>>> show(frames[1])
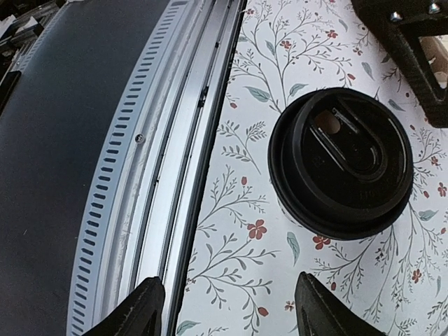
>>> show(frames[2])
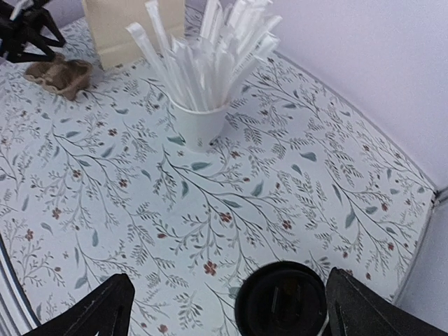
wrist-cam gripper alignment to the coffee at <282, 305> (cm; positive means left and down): (-4.7, 9.1)
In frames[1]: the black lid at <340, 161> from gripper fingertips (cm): 7.8
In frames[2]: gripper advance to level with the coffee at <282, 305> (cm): 4.4
